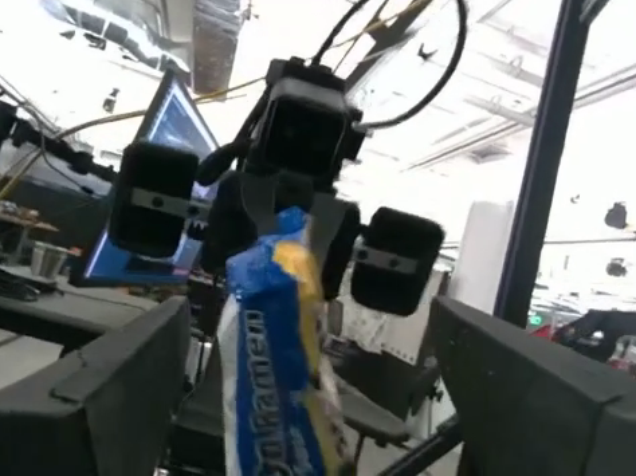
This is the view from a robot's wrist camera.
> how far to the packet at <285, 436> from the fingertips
0.032 m
